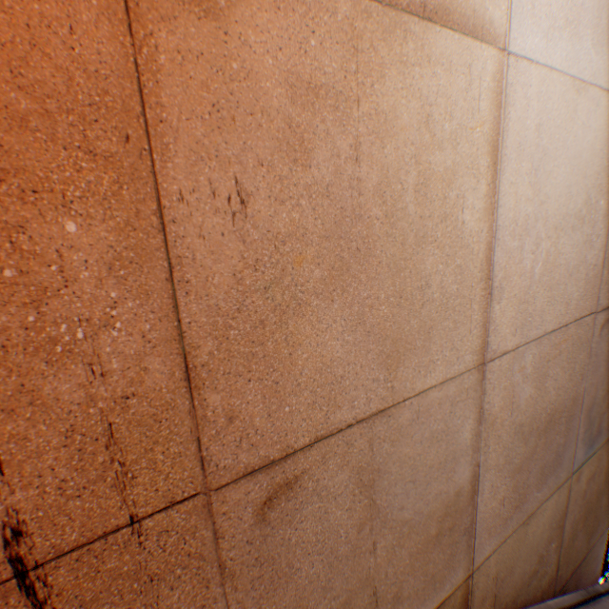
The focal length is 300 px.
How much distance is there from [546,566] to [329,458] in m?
3.25

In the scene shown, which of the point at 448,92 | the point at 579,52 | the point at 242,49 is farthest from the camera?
the point at 579,52

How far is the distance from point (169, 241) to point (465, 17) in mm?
1434

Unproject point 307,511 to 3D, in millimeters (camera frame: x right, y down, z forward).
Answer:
(13, 818, 1204)

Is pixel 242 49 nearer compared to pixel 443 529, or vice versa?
pixel 242 49

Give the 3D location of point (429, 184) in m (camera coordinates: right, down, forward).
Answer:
(0.51, -0.49, 1.25)

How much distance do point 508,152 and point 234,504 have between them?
193 cm

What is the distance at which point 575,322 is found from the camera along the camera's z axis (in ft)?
7.32

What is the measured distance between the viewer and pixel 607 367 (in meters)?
2.77

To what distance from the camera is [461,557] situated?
76.0 inches

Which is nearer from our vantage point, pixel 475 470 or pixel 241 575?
pixel 241 575

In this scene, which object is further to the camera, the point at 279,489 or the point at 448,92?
the point at 448,92

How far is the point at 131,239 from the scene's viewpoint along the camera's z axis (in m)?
0.76

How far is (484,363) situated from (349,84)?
152 cm

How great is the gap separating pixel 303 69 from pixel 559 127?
164 cm

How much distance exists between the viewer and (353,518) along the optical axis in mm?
1349

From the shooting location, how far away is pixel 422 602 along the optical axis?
1782mm

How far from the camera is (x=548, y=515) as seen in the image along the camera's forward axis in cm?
262

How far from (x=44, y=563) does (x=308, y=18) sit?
1644 millimetres

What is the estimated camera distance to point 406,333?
1.33 metres

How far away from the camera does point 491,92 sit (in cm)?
135

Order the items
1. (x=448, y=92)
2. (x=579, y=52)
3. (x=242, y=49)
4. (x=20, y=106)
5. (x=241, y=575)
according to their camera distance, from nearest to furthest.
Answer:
(x=20, y=106) < (x=242, y=49) < (x=241, y=575) < (x=448, y=92) < (x=579, y=52)

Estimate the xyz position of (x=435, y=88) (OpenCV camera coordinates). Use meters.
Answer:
(0.51, -0.83, 1.18)
